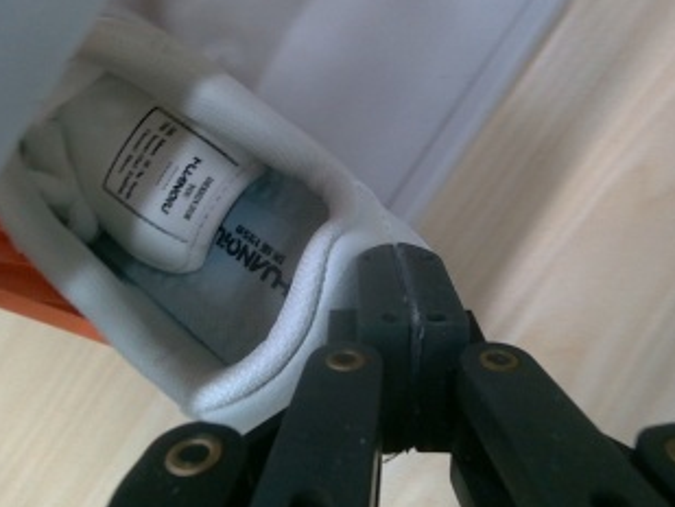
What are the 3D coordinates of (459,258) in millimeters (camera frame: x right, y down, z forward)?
(51, 2, 196)

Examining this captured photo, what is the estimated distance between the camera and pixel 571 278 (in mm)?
181

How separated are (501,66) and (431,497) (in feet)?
0.585

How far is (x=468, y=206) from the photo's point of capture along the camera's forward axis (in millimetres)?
198

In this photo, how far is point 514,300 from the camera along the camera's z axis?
18.6 centimetres

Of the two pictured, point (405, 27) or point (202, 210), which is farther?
point (405, 27)

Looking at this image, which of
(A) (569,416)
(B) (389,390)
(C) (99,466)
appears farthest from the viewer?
(C) (99,466)

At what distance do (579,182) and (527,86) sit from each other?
0.047 meters

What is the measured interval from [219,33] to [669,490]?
0.253 m

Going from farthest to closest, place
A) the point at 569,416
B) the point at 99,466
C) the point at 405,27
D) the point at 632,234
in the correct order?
the point at 99,466 > the point at 405,27 > the point at 632,234 > the point at 569,416

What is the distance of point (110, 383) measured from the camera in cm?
24.4

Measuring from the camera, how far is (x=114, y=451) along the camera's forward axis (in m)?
0.237

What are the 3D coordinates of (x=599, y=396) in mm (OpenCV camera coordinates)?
(97, 53, 171)

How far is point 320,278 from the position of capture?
0.104 metres

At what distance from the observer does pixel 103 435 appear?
0.788 ft

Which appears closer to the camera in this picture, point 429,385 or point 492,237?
point 429,385

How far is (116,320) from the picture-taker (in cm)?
14.2

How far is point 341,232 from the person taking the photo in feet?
0.357

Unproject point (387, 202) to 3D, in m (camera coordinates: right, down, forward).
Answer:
(0.022, -0.022, 0.206)

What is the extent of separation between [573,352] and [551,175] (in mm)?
70

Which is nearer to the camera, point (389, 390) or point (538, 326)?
point (389, 390)

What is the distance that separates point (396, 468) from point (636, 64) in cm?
18.9

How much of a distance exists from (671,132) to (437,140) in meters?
0.088
